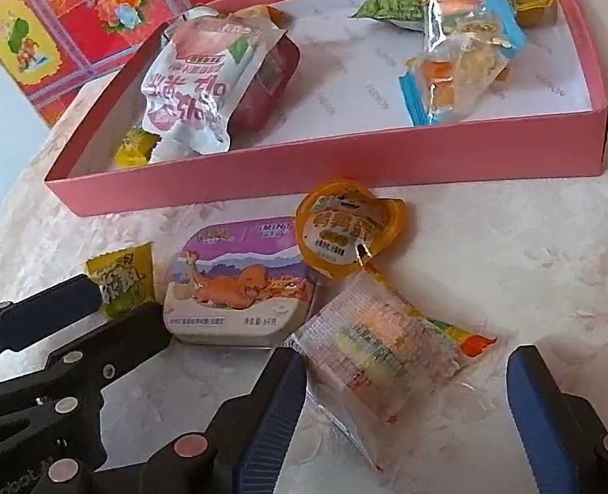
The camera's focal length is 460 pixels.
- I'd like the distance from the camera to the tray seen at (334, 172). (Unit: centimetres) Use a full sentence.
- From the lens, the tray seen at (334, 172) is about 17.2 cm away.
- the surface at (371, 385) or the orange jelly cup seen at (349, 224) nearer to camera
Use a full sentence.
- The nearer to the camera, of the surface at (371, 385) and the orange jelly cup seen at (349, 224), is the surface at (371, 385).
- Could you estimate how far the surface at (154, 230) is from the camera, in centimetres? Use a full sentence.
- The camera depth at the surface at (154, 230) is 21.9 cm.
